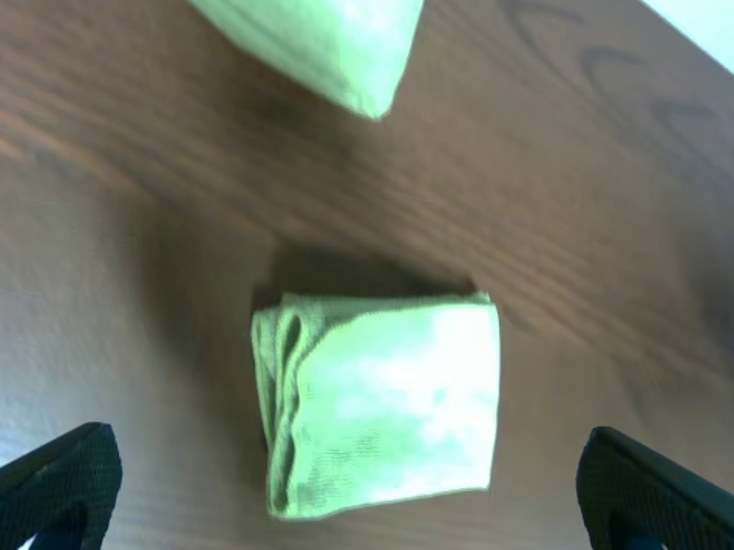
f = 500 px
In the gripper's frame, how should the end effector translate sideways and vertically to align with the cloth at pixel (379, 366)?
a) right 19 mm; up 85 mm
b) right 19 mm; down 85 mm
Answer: b
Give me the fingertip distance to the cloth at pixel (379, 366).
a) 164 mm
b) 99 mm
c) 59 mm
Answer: a
